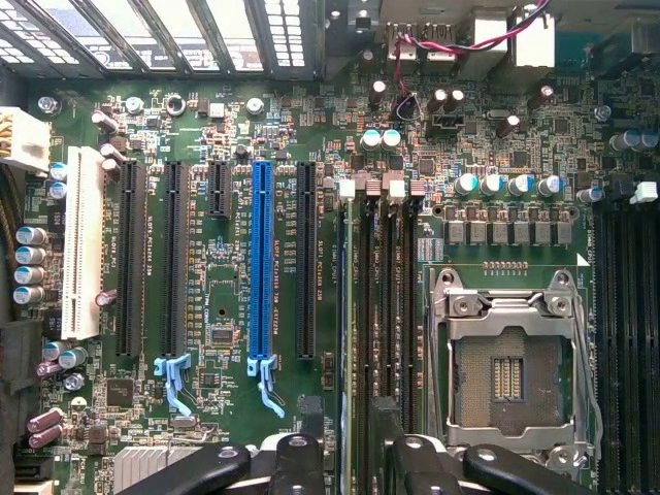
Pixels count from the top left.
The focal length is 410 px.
Prompt: I want to know how far the spot at pixel (199, 161) is from the camera.
Response: 19.5 centimeters.

Prompt: What's the length of the vector from the spot at pixel (363, 77) to the spot at pixel (587, 303)?
Response: 15.5 centimeters.

Prompt: depth of the spot at pixel (78, 261)
Response: 17.8 centimeters.

Prompt: What's the camera depth reading for the spot at pixel (268, 241)?
Response: 18.5 centimeters.

